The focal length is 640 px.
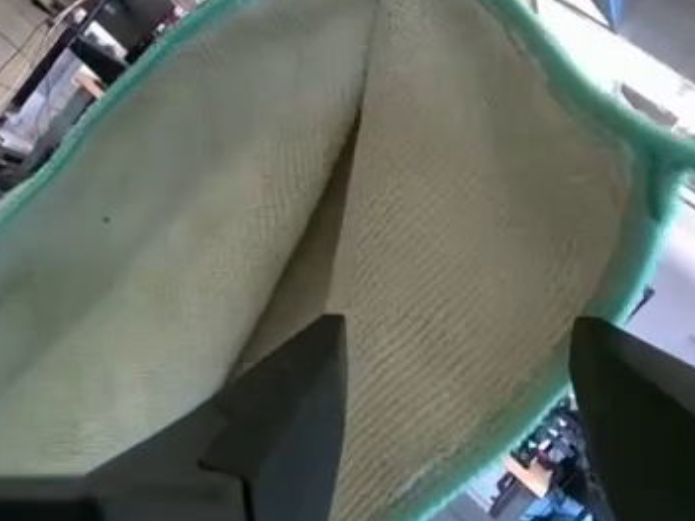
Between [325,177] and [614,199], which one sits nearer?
[614,199]

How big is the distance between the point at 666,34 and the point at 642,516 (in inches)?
120.00

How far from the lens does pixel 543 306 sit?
4.77 inches

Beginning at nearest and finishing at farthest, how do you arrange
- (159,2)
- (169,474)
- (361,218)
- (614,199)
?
(169,474)
(614,199)
(361,218)
(159,2)

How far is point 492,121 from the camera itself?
0.134 meters

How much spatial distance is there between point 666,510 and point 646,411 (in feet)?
0.038

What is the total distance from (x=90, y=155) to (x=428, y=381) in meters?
0.092

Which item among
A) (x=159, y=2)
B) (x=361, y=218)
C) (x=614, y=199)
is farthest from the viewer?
(x=159, y=2)

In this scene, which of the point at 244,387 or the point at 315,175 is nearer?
the point at 244,387

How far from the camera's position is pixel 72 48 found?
11.165 feet

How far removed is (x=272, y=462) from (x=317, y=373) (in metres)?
0.017

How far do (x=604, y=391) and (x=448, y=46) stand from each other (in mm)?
87

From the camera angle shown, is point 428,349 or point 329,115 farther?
point 329,115

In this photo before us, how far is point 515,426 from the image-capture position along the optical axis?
118mm

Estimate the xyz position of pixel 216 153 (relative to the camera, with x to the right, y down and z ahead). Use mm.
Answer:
(-31, -25, 152)

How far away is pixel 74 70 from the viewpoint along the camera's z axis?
3.509 metres

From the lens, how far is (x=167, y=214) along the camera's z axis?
15.1 centimetres

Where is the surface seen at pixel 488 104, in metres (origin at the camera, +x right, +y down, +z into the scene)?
(0.030, -0.034, 0.135)

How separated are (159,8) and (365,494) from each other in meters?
3.708

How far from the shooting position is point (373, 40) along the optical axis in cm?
15.5

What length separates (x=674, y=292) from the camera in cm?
398.6

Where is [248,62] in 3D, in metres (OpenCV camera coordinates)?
(-0.024, -0.048, 0.155)

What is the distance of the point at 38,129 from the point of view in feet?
11.703
